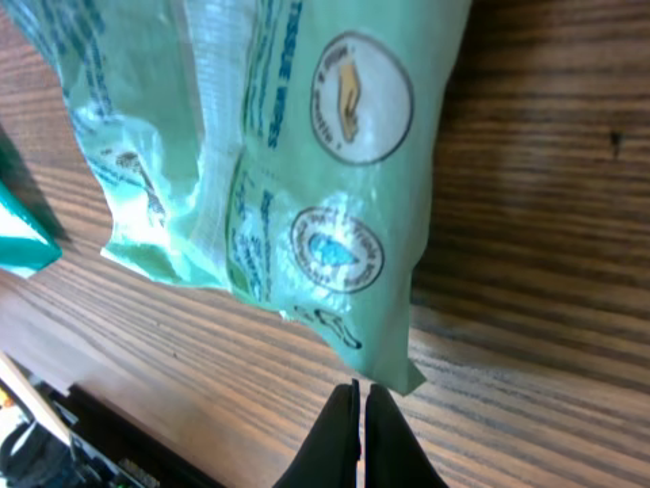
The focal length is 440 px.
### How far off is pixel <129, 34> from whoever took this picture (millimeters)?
71 millimeters

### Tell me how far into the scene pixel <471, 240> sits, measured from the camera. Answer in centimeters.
7.6 centimeters

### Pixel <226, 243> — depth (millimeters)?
76 millimeters

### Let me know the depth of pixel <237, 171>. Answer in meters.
0.068 meters

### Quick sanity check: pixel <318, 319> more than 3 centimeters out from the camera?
yes

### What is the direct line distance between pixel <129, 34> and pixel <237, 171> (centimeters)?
2.8 centimeters

